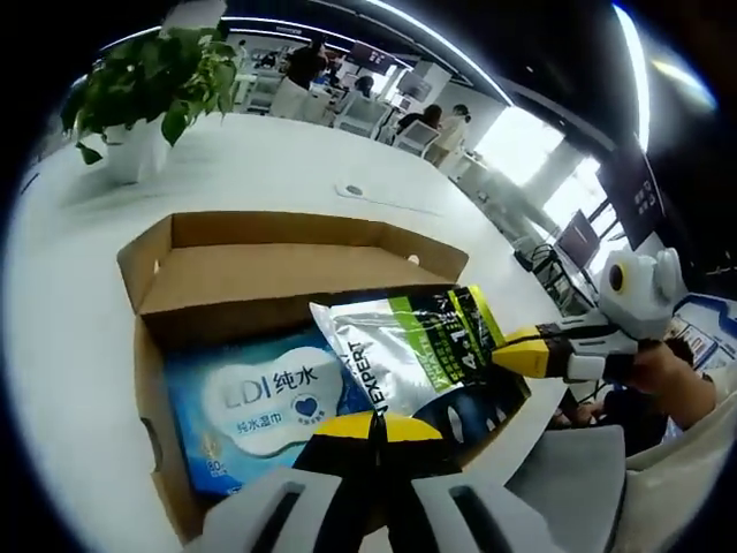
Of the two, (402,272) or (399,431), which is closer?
(399,431)

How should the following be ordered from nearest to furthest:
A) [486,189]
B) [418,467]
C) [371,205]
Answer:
[418,467] → [371,205] → [486,189]

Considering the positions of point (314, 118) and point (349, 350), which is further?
point (314, 118)

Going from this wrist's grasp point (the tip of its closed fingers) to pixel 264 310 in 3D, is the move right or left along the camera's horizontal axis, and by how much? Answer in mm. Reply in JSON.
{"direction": "left", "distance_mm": 75}

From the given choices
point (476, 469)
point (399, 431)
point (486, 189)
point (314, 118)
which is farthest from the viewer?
point (486, 189)

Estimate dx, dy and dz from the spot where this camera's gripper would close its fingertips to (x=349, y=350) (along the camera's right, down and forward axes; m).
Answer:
(-0.015, -0.022, 0.012)

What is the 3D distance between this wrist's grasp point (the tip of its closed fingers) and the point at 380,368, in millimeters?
18

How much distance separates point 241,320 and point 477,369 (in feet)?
0.567

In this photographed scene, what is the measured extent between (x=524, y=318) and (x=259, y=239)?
567 millimetres

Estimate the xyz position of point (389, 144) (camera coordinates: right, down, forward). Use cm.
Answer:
(11.3, -188.8, 249.3)

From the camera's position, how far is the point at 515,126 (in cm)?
344.2

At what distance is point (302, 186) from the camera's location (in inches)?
16.30

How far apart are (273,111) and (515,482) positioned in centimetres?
304.4

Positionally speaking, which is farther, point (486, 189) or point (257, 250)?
point (486, 189)

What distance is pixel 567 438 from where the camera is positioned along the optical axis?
272 mm

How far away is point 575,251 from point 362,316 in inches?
50.57

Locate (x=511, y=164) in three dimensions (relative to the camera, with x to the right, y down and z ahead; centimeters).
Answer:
(259.7, -270.7, 372.8)

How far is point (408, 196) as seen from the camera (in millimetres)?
615

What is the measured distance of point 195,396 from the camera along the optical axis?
0.409 ft

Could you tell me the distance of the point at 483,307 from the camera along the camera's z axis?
0.196 m

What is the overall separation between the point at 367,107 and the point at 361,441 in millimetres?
2782

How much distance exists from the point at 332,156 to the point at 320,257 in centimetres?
48.7

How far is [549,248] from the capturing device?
0.924 meters

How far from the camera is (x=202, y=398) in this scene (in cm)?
12.7

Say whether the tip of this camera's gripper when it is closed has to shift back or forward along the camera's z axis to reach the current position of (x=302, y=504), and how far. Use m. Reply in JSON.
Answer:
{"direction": "back", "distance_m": 0.081}

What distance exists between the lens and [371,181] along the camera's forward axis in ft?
1.874

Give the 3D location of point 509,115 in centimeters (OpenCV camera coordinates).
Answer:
(272.1, -390.7, 344.8)
